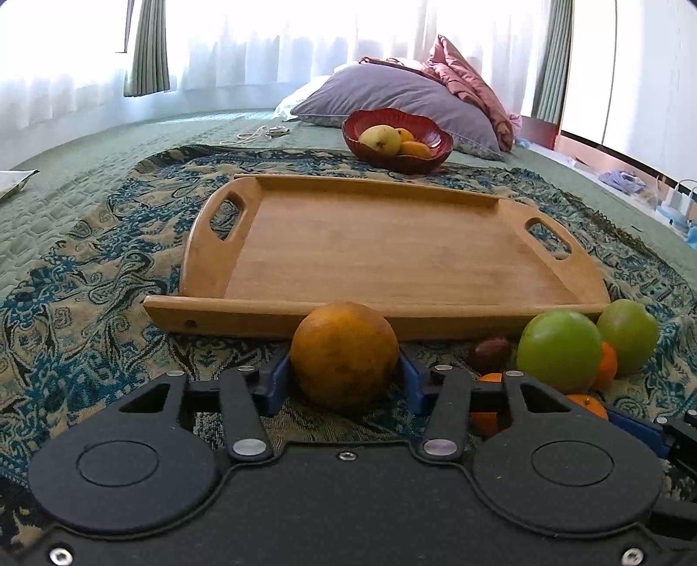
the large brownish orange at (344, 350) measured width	5 centimeters
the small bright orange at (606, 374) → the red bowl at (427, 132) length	60 centimeters
